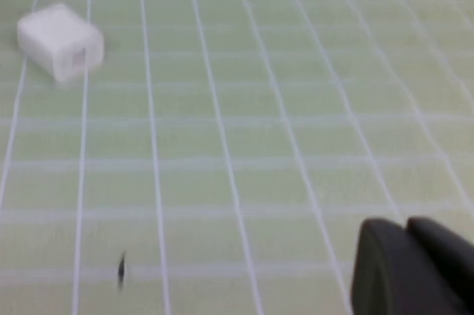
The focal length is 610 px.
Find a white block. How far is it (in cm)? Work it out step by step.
Pixel: (55, 37)
Endpoints: (29, 15), (93, 68)
Apparent span = sqrt((93 - 29)^2 + (68 - 15)^2) = 83 px
Actual span ≈ 6.5 cm
Depth = focal length * actual span / apparent span = 610 * 6.5 / 83 = 47.8 cm
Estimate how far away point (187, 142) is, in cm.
41.8
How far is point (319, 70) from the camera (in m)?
0.491
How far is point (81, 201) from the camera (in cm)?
37.3
